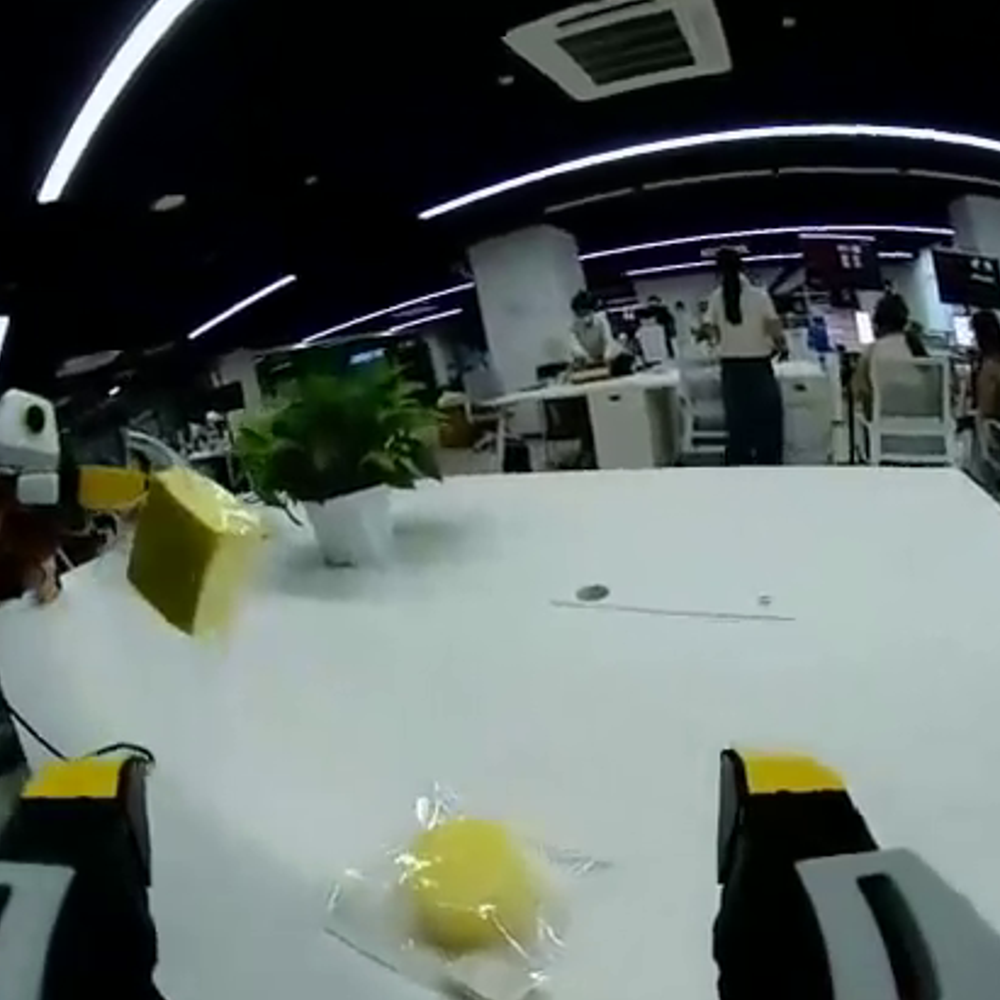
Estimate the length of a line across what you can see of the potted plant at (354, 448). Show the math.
Real span ≈ 28.5 cm
Endpoints: (302, 503), (415, 385)
Span in the image = √((415 − 302)² + (503 − 385)²) = 163 px
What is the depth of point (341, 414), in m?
0.797
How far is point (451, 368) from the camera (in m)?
5.692
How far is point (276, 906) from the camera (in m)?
0.268
